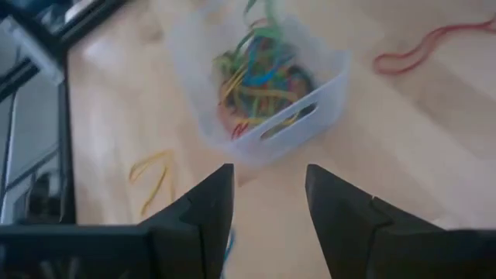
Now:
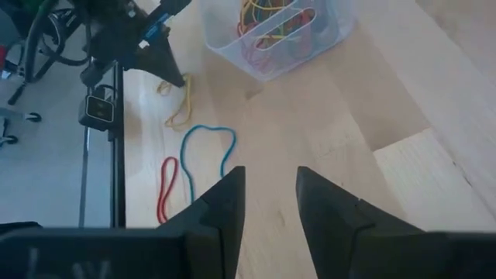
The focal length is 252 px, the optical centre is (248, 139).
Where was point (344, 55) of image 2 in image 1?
[336, 139]
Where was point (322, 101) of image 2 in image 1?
hidden
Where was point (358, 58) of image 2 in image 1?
[351, 142]
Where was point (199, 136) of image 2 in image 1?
hidden
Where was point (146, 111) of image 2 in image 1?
[108, 202]
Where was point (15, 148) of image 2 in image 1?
out of view
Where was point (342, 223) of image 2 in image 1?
on the gripper
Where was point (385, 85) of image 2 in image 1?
[384, 170]
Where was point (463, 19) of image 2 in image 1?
[436, 109]
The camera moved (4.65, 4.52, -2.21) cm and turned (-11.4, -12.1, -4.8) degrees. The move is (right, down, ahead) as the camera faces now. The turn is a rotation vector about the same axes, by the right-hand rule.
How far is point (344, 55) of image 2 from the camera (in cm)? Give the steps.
Match in image 1: (336, 139)
Lens distortion: small
With the camera's turn undone = (336, 139) rotated by (11.4, 12.1, 4.8) degrees = (406, 96)
Shift in x = 406 - 344 = 62 px
Pixels from centre = 406 - 248 = 158 px
Depth = (focal length · move right - pixels from centre · move ahead) / shift = (252 · 4.65 - 158 · (-2.21)) / 62 = (1171.8 - (-349.18)) / 62 = 1520.98 / 62 = 24.5 cm
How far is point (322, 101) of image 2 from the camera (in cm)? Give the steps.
Match in image 1: hidden, so can't triangulate
Depth by eye ≈ 24.7 cm
